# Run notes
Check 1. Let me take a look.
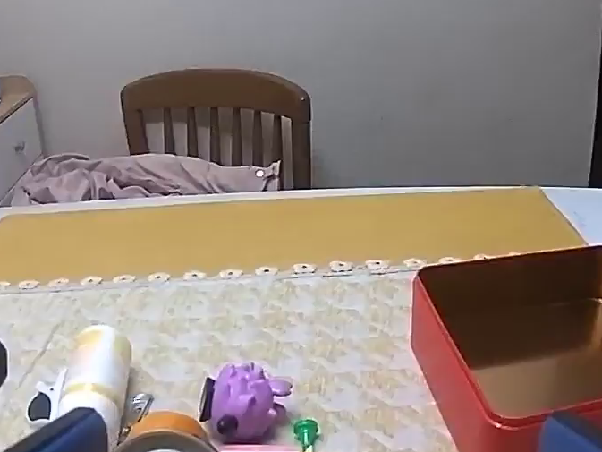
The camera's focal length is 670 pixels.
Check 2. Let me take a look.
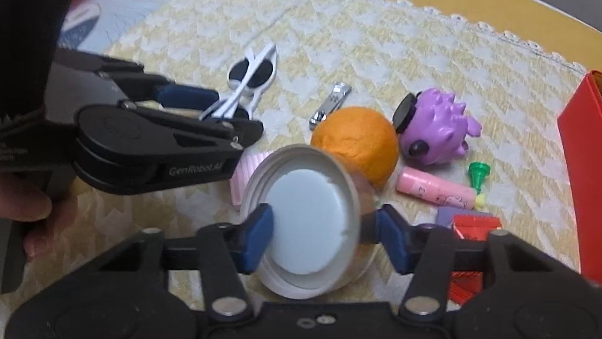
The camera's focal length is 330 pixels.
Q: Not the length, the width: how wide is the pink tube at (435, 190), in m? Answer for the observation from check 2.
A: roughly 0.018 meters
